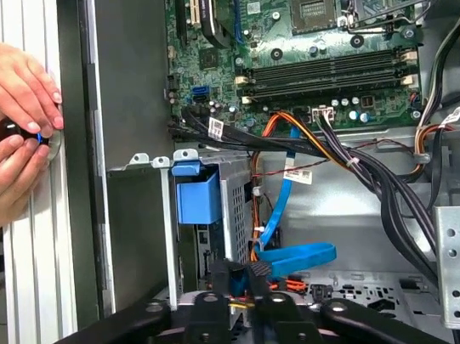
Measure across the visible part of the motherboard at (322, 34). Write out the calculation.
Actual span ≈ 25.5 cm
Endpoints: (168, 36), (420, 33)
Apparent span = √((420 − 168)² + (36 − 33)²) = 252 px
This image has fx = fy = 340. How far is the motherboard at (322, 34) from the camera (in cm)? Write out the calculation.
Depth = focal length × actual span ÷ apparent span = 340 × 25.5 ÷ 252 = 34.4 cm
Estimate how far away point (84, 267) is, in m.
0.226
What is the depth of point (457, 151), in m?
0.225
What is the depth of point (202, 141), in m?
0.310
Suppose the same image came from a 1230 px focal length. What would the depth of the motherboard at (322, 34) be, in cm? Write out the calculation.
Depth = focal length × actual span ÷ apparent span = 1230 × 25.5 ÷ 252 = 124.5 cm
